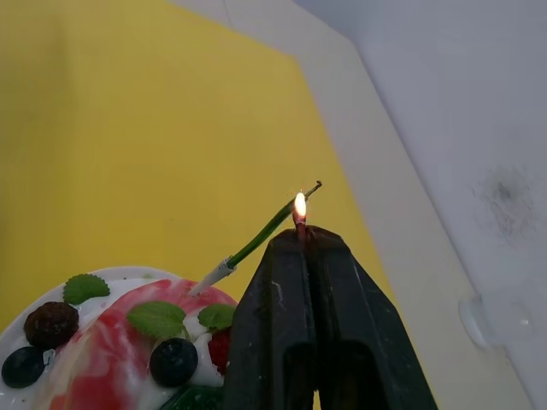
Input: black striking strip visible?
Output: no
Input: What depth does the camera see the burning match at? In centimeters, please.
Output: 10.7cm
